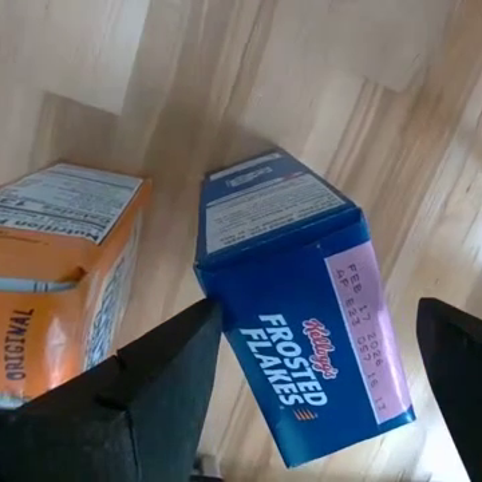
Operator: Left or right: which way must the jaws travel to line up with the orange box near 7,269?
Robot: left
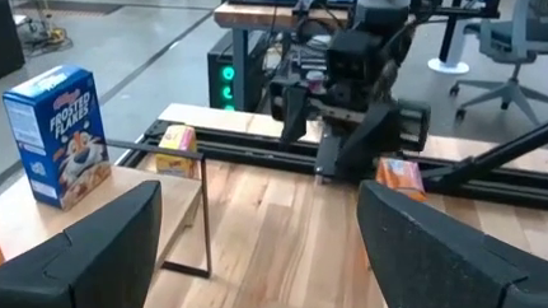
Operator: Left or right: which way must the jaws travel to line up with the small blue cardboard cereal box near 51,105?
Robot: left
